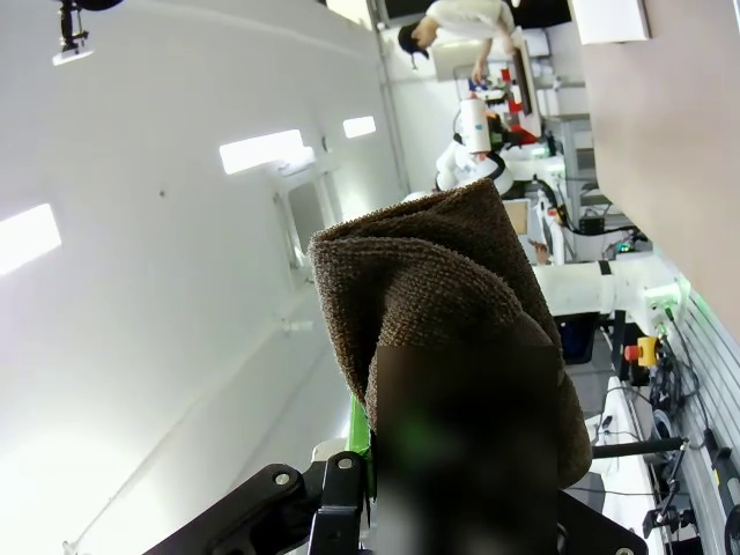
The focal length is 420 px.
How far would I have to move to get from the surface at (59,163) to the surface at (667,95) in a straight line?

around 1.88 meters

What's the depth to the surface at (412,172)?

around 5.71 meters

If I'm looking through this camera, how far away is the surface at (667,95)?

around 0.42 meters

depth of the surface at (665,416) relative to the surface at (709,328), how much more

around 0.15 meters

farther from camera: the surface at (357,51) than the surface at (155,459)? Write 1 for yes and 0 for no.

1

